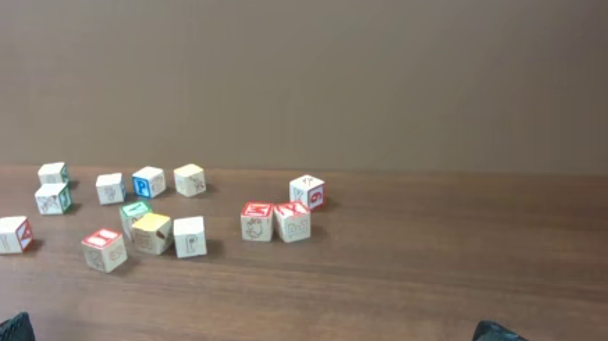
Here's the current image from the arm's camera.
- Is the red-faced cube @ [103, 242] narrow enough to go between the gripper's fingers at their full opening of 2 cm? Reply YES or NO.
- NO
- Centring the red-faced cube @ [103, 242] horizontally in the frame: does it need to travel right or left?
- right
